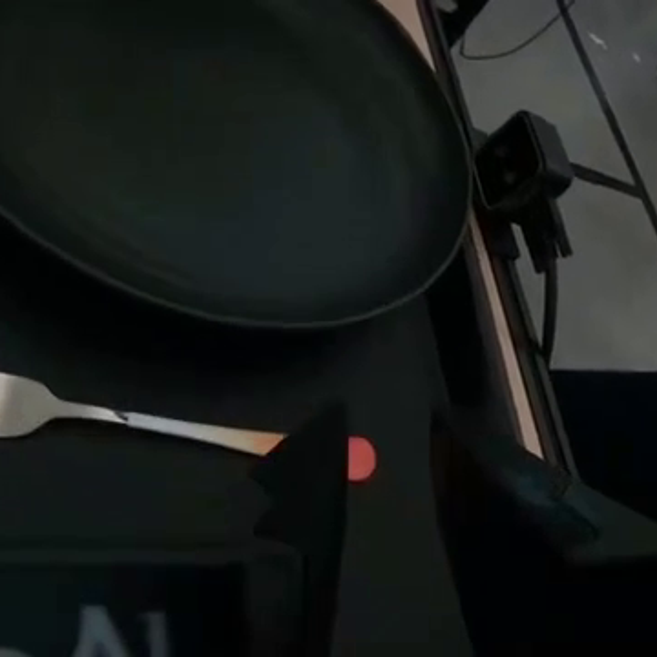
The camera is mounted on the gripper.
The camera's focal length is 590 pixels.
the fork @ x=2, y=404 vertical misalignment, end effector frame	1.2 inches down.
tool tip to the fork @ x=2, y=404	5.7 inches.
